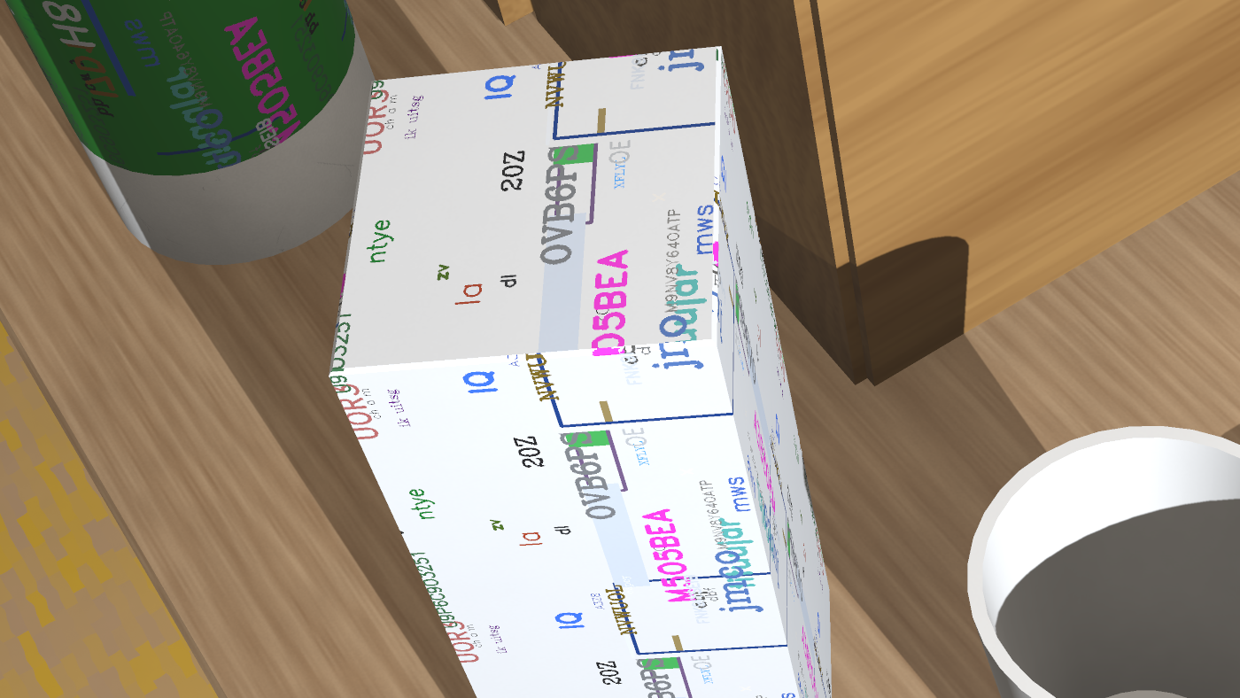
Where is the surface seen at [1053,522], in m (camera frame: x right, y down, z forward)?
(0.092, 0.037, 0.485)

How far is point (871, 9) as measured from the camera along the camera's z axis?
1.663 feet

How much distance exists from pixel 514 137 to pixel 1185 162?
0.861 ft

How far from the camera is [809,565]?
52.0cm

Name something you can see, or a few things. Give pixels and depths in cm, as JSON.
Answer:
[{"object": "box", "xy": [582, 382], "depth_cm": 38.7}]

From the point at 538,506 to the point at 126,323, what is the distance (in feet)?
0.93

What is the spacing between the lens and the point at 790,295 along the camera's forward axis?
61.9cm

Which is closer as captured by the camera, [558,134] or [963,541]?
[558,134]

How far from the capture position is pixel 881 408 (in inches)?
23.67

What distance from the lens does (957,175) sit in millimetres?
564

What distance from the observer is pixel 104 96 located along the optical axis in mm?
622

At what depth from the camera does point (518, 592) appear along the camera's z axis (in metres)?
0.44

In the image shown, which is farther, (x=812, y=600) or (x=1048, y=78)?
(x=1048, y=78)

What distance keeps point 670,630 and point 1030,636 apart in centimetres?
9.3

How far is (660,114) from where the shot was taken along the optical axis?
411 mm

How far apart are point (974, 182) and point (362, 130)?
0.643 feet

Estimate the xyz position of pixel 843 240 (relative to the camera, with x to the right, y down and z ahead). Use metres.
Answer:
(0.055, -0.027, 0.563)

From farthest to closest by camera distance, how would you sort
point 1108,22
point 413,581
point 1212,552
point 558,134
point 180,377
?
1. point 180,377
2. point 413,581
3. point 1108,22
4. point 1212,552
5. point 558,134
